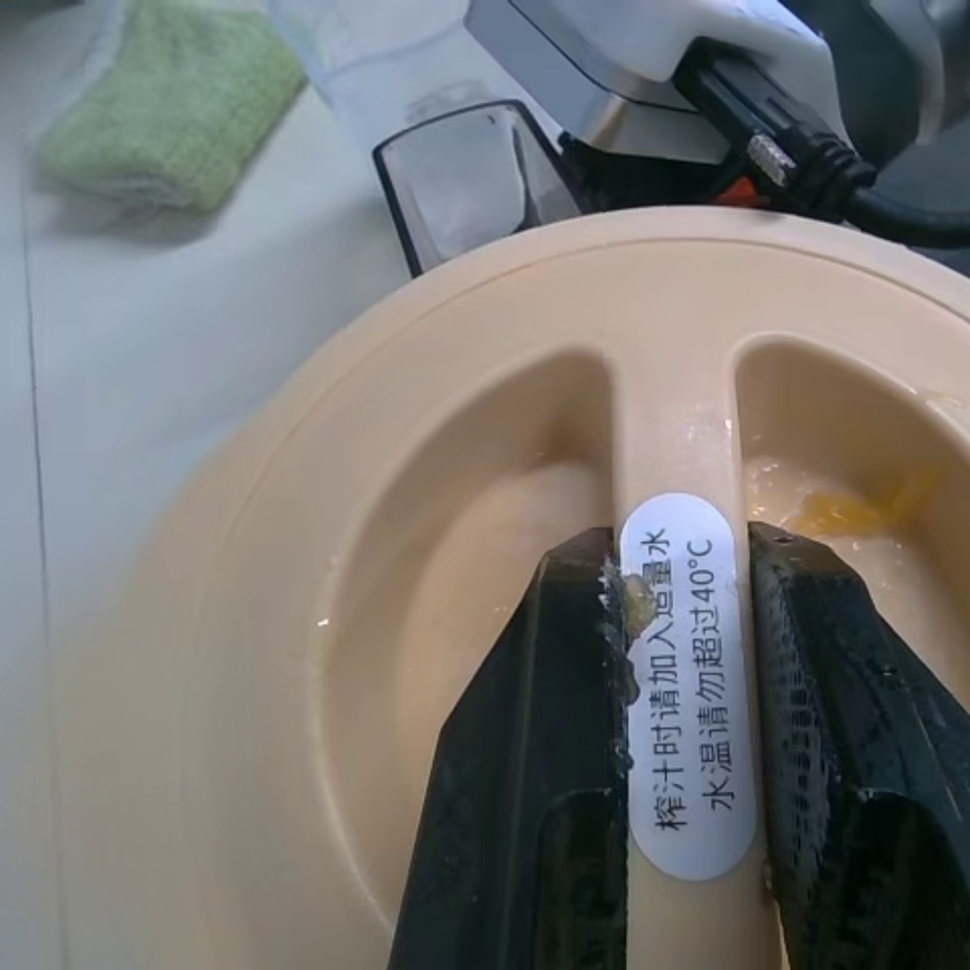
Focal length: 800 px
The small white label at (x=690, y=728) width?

Approximately 1.1 cm

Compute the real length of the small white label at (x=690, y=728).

Approximately 4.3 cm

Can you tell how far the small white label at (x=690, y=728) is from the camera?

Approximately 8.3 cm

